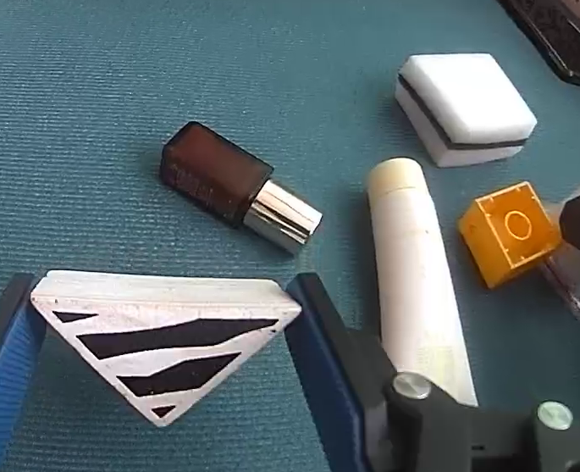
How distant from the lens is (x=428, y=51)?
0.29 meters

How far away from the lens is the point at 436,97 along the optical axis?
8.59 inches

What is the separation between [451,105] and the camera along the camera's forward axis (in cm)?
21.5

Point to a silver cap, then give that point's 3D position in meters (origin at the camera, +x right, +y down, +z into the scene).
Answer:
(283, 216), at (-0.002, -0.006, 0.172)

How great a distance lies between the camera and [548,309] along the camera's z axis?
205 millimetres

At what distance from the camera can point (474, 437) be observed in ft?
0.26

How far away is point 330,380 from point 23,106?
16.8cm

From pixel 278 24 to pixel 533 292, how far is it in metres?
0.19

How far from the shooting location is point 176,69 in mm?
224

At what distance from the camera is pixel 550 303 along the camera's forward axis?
0.21 m

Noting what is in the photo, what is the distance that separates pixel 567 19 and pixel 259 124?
35.2 cm

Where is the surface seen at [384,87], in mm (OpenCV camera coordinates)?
(51, -74, 258)

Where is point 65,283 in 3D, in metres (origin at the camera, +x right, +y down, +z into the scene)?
(-0.045, 0.011, 0.100)

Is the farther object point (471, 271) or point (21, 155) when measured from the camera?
point (471, 271)

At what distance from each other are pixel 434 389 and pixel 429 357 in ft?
0.27

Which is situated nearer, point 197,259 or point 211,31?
point 197,259

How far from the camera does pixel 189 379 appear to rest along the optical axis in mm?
106
